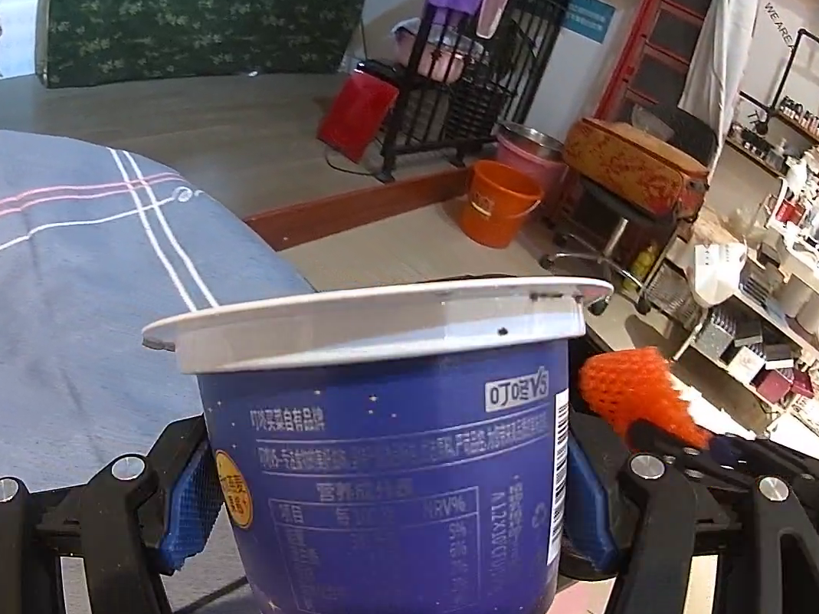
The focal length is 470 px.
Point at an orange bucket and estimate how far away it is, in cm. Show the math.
Location: (504, 192)
Opposite edges: (469, 191), (524, 219)
Apparent size = sqrt((524 - 469)^2 + (219 - 191)^2) = 62 px
Real size ≈ 22.9 cm
Depth = focal length * real size / apparent size = 470 * 22.9 / 62 = 173.6 cm
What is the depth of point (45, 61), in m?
1.579
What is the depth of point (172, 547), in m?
0.063
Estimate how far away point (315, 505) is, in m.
0.068
